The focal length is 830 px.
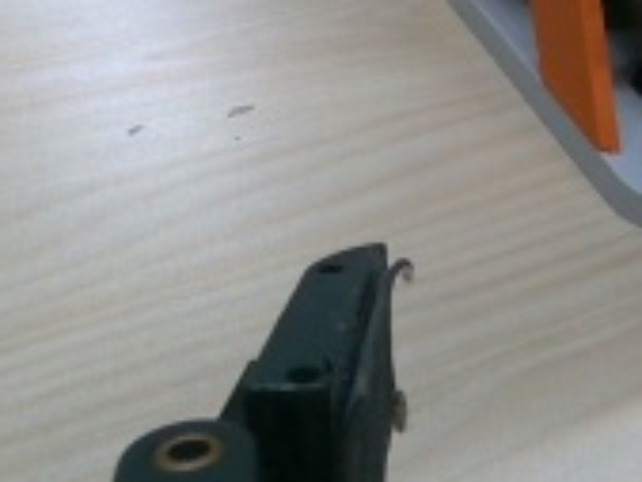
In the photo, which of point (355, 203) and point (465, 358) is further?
point (355, 203)

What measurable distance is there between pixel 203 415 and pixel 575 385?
0.090 m

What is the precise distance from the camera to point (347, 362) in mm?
77

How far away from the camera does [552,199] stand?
24.3cm

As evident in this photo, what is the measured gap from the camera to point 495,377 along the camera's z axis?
0.198 m

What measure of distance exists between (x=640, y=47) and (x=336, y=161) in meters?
0.118

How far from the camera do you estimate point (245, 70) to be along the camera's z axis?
0.959 feet

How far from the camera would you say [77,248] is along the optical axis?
9.51 inches

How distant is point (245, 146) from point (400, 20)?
87 mm

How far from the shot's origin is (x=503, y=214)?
0.239 metres

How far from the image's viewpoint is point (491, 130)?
0.266 meters

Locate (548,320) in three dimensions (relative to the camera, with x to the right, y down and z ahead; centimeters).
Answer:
(6.0, 2.1, 21.0)

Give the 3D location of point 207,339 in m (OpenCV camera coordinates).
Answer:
(-0.027, 0.025, 0.218)

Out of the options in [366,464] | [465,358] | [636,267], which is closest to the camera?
[366,464]

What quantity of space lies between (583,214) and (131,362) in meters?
0.132

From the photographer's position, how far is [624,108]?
0.844ft

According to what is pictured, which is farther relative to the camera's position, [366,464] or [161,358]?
[161,358]

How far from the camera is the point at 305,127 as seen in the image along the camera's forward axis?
0.893 ft

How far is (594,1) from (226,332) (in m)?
0.140

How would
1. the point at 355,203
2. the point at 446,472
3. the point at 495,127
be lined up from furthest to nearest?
the point at 495,127
the point at 355,203
the point at 446,472

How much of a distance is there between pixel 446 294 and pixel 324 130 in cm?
7.9

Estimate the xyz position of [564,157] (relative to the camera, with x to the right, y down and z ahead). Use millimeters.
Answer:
(79, -27, 256)

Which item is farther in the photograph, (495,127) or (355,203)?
(495,127)
